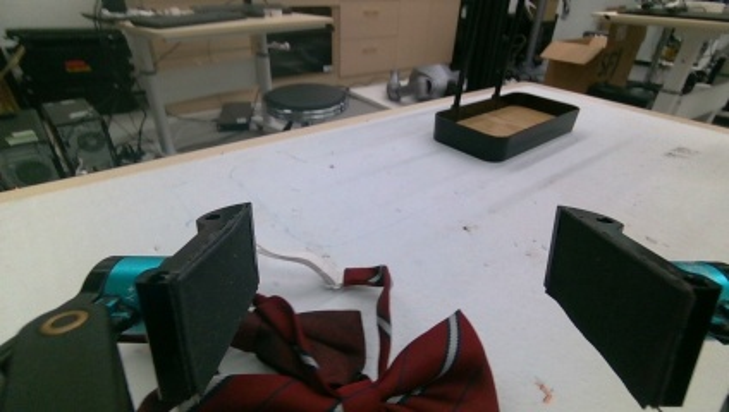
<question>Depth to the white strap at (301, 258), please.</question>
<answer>approximately 9.1 in</answer>
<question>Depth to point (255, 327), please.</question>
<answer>approximately 7.1 in</answer>
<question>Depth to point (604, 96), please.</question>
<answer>approximately 78.1 in</answer>
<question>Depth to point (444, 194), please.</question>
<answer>approximately 13.5 in</answer>
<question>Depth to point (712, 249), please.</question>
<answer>approximately 11.2 in</answer>
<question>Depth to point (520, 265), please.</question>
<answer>approximately 10.3 in</answer>
